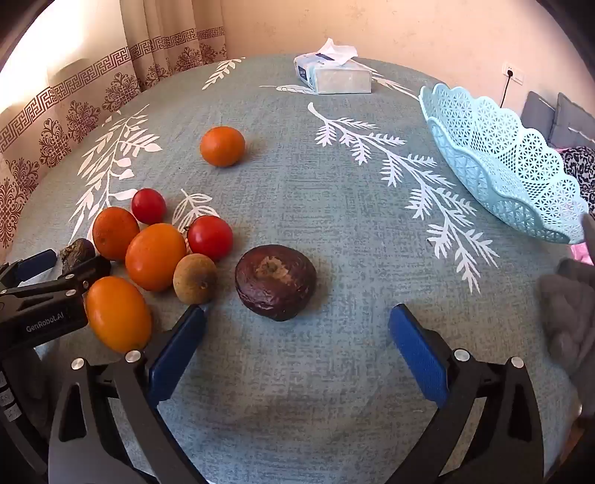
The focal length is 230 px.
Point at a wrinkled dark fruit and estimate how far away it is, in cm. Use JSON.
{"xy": [275, 278], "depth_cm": 10.3}
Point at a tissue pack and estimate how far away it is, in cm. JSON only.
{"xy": [321, 73], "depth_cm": 25.3}
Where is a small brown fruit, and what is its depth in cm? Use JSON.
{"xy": [195, 274], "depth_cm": 10.7}
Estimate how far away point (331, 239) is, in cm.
13.8
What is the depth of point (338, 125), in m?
0.22
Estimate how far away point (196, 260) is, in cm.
11.0
